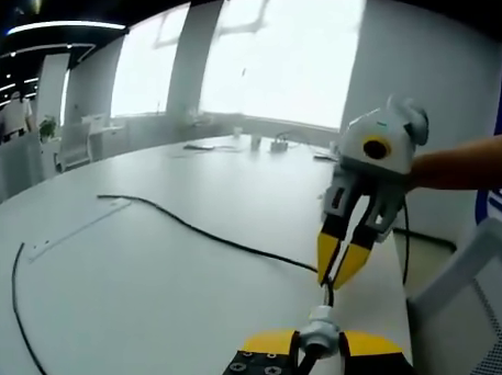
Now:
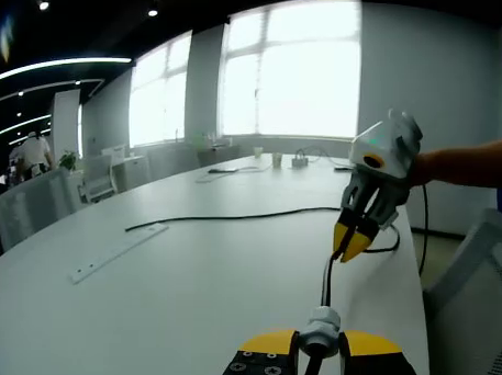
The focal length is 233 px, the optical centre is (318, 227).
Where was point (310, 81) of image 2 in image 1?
[301, 67]
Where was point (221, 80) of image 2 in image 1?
[211, 56]
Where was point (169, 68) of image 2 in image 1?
[161, 39]
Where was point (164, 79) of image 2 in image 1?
[154, 50]
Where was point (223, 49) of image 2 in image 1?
[218, 25]
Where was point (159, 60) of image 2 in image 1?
[152, 30]
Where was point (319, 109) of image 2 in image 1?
[305, 95]
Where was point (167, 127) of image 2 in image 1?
[150, 99]
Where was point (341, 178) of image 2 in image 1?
[320, 167]
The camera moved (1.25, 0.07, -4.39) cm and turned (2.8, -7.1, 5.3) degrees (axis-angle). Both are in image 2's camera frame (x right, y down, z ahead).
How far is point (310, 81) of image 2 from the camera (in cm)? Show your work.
Match in image 1: (301, 67)
Lens distortion: too large to triangulate
Estimated depth ≈ 219.1 cm
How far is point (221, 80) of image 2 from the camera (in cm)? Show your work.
Match in image 1: (211, 56)
Lens distortion: too large to triangulate
Estimated depth ≈ 238.4 cm
